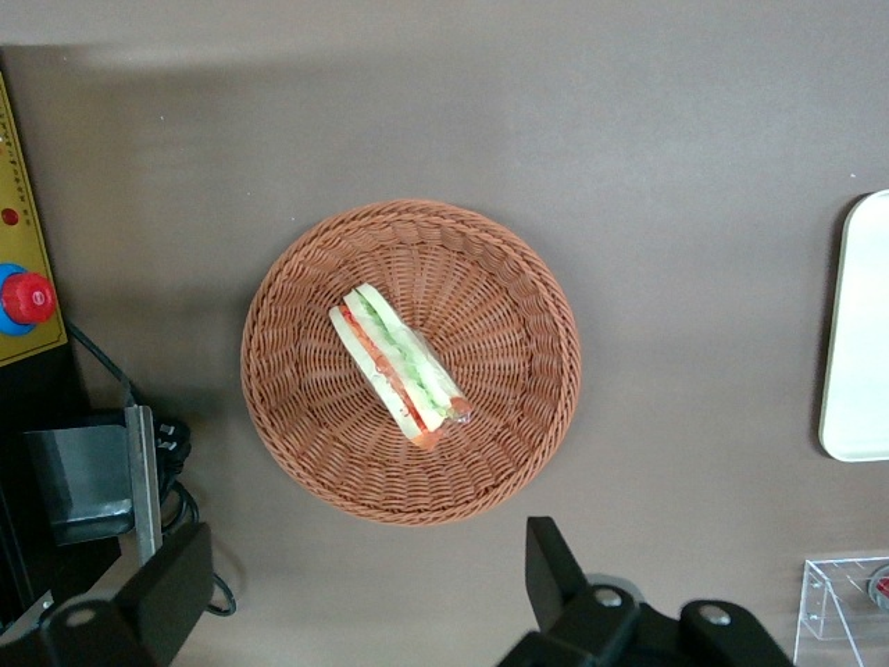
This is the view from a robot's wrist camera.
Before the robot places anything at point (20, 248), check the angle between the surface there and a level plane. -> 88 degrees
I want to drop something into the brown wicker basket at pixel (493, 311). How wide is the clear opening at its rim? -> 27.4 cm
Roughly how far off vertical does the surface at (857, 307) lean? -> 89 degrees
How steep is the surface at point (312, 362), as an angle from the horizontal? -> 2 degrees
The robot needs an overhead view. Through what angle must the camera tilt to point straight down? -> 13 degrees
